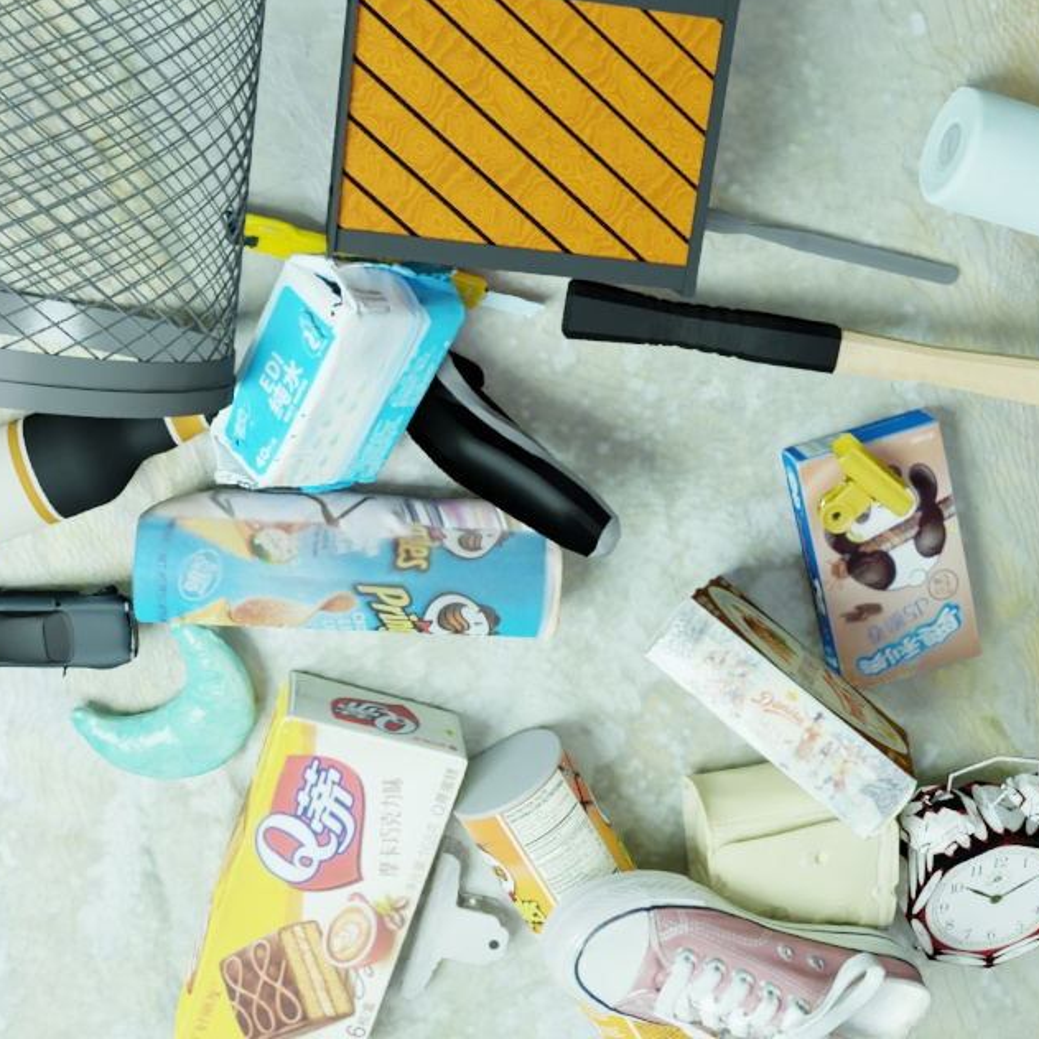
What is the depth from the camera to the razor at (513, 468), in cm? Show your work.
Edges: (436, 375), (605, 556)
True size across the view ≈ 13.2 cm
Size in the image = √((605 - 436)² + (556 - 375)²) = 248 px
Focal length ≈ 1510 px
Distance = focal length · true size / size in the image = 1510 · 13.2 / 248 = 80.4 cm
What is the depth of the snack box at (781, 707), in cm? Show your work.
Edges: (676, 610), (908, 802)
True size across the view ≈ 16.2 cm
Size in the image = √((908 - 676)² + (802 - 610)²) = 301 px
Distance = focal length · true size / size in the image = 1510 · 16.2 / 301 = 81.3 cm
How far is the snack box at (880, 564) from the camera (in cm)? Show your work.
Edges: (856, 427), (912, 675)
True size across the view ≈ 14.9 cm
Size in the image = √((912 - 856)² + (675 - 427)²) = 254 px
Distance = focal length · true size / size in the image = 1510 · 14.9 / 254 = 88.6 cm
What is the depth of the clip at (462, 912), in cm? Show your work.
Edges: (455, 844), (401, 997)
True size across the view ≈ 10.0 cm
Size in the image = √((455 - 401)² + (997 - 844)²) = 162 px
Distance = focal length · true size / size in the image = 1510 · 10.0 / 162 = 93.2 cm
